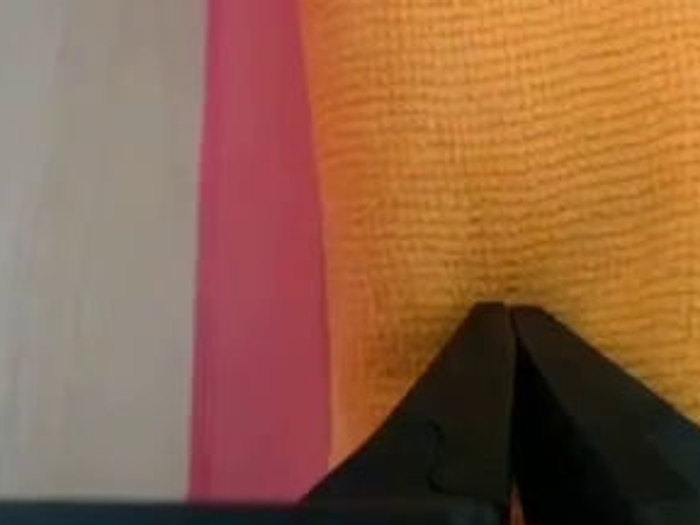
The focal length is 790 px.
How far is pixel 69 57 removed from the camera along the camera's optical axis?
6.12 inches

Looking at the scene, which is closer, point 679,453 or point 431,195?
point 679,453

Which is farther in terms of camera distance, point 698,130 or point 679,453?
point 698,130

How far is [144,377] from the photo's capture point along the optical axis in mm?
140

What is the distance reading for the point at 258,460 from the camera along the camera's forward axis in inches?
5.43

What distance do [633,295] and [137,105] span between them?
0.319 ft

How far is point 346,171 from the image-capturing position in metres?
0.12

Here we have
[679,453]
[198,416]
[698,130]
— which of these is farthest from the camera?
[198,416]

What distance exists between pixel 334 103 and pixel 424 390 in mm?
53

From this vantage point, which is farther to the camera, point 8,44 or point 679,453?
point 8,44

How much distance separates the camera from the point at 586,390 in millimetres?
80

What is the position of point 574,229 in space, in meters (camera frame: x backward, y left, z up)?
(-0.109, -0.032, 0.005)

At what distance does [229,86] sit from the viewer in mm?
152

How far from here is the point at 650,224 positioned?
106mm

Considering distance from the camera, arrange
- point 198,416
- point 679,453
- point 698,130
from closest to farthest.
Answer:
point 679,453 < point 698,130 < point 198,416

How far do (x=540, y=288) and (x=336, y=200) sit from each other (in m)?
0.03

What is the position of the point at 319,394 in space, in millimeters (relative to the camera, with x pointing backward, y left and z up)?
(-141, 5, -23)

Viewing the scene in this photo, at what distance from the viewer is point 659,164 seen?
10.6 cm

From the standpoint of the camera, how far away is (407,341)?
11.3 cm

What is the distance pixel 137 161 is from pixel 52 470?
0.182ft

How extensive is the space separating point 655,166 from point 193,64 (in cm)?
9.0

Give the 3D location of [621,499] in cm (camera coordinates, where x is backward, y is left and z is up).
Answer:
(-6.0, -2.1, -1.8)

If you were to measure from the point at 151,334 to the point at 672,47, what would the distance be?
0.10 m
